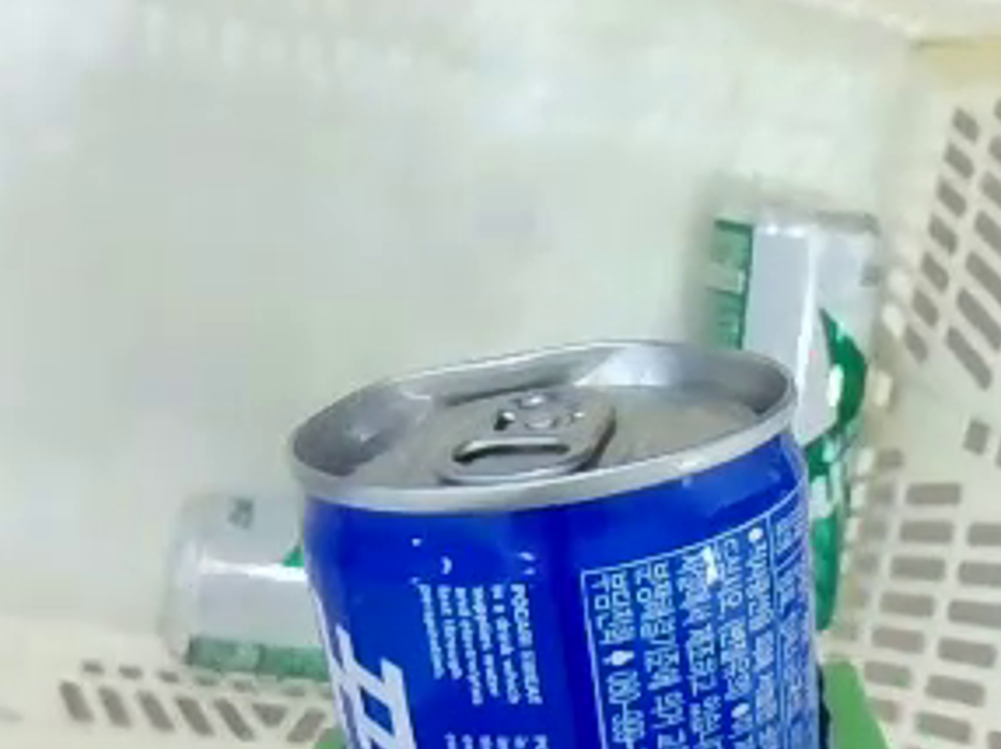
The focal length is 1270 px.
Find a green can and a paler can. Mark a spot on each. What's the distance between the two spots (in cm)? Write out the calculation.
Green can: pixel (803, 320), depth ≈ 36.7 cm
Paler can: pixel (239, 589), depth ≈ 35.9 cm
Offset in the image plane ≈ 18.2 cm
Depth offset = 36.7 − 35.9 = 0.8 cm
Straight-line distance = √(offset in the image plane² + depth offset²) = √(18.2² + 0.8²) = 18.2 cm
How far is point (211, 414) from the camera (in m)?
0.381
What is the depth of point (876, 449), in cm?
39.8
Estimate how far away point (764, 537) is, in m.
0.108
